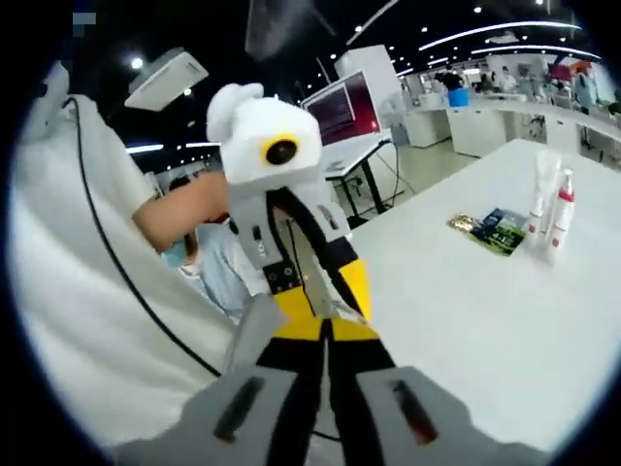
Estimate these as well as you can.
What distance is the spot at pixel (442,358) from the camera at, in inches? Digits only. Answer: 8.5
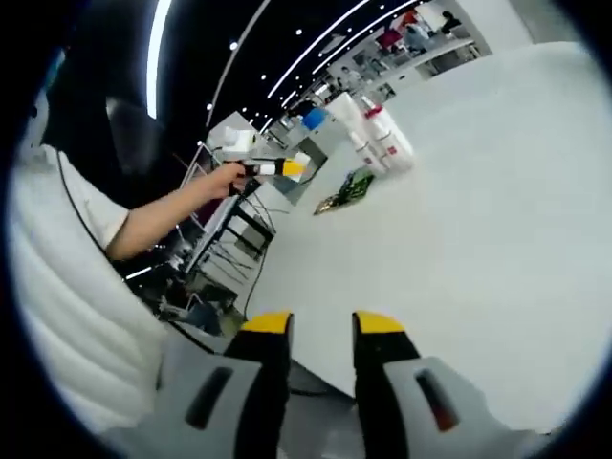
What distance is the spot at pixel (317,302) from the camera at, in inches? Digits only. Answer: 11.4
